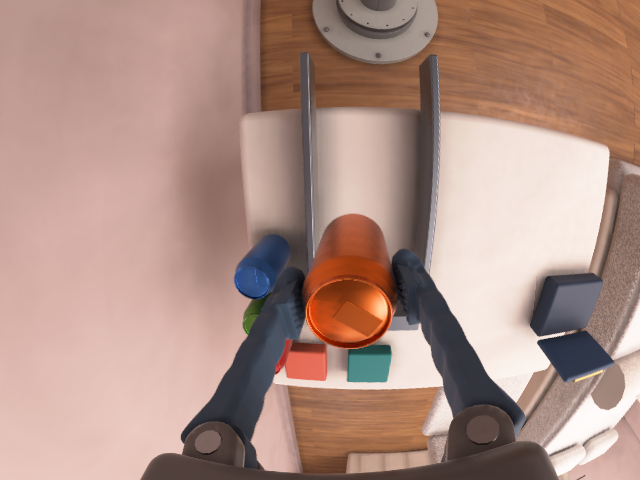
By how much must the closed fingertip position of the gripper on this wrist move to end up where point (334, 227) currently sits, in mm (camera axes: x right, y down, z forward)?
(-8, -36, 34)

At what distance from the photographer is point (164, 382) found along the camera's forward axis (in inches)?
20.60

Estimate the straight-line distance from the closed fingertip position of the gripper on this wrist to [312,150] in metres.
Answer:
0.212

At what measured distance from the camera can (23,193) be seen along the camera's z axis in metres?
0.213

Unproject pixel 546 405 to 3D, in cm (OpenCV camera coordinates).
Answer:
(139.6, 102.0, 108.0)

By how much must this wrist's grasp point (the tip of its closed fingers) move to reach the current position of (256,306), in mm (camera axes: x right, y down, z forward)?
(-104, 62, 183)

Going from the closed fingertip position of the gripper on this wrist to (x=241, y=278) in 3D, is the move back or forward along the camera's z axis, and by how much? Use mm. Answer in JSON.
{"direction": "forward", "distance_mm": 158}

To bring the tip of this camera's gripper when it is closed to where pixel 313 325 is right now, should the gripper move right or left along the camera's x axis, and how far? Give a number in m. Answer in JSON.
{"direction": "left", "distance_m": 0.023}

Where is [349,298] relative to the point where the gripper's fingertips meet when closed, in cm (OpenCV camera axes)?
(-0.4, 0.3, -3.3)

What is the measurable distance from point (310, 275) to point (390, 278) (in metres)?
0.044

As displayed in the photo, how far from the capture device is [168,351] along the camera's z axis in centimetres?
55.8

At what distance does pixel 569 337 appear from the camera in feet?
1.240

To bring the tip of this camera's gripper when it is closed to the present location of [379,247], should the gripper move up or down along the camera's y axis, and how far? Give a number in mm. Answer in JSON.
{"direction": "up", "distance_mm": 22}

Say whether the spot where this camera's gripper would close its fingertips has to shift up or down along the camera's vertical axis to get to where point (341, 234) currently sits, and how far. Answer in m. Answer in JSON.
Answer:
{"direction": "up", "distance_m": 0.030}

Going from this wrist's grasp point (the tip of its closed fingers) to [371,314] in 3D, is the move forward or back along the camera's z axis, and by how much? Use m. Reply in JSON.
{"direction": "back", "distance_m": 0.032}

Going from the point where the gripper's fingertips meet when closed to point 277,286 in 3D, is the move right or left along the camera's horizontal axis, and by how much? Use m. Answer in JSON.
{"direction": "left", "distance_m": 0.044}

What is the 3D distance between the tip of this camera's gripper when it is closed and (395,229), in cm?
25.8

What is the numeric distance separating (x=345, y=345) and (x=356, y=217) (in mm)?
106

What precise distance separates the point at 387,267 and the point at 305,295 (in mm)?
49

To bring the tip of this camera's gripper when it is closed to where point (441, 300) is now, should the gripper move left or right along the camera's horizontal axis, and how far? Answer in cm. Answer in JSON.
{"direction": "right", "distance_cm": 3.5}
